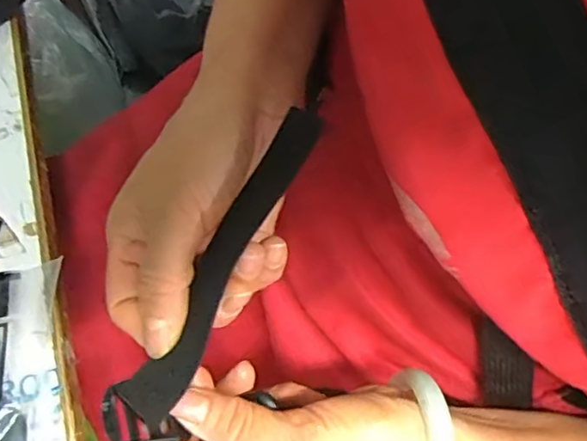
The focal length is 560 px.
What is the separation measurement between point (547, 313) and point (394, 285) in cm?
9.8

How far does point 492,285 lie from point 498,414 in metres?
0.095

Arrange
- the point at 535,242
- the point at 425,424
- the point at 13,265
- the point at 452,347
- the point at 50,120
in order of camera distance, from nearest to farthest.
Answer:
1. the point at 535,242
2. the point at 425,424
3. the point at 452,347
4. the point at 13,265
5. the point at 50,120

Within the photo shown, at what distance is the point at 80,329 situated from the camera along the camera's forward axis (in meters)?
0.455

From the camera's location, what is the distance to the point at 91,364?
45.4 cm

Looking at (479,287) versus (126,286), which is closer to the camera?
(479,287)

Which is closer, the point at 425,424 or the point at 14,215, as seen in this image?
the point at 425,424

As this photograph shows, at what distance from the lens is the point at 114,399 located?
0.229m

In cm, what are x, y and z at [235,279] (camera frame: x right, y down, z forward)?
(-2.4, 2.4, 22.7)

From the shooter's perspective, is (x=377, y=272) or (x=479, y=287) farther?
(x=377, y=272)

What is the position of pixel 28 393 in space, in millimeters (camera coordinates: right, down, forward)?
(-152, 99, 321)

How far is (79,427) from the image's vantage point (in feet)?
1.057

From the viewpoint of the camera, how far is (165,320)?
23.5 cm

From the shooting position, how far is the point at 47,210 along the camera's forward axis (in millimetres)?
361

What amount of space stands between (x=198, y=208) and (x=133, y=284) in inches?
2.21

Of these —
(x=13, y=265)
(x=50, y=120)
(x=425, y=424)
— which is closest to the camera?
(x=425, y=424)

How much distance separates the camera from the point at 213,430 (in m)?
0.235

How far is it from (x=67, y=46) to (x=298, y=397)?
1.904ft

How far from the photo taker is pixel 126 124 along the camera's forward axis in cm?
44.6

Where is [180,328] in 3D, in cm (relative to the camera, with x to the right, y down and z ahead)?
(-4.8, 4.6, 23.7)

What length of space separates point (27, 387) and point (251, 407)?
158mm

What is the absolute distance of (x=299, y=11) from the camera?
0.285 metres

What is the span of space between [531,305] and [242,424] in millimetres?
126
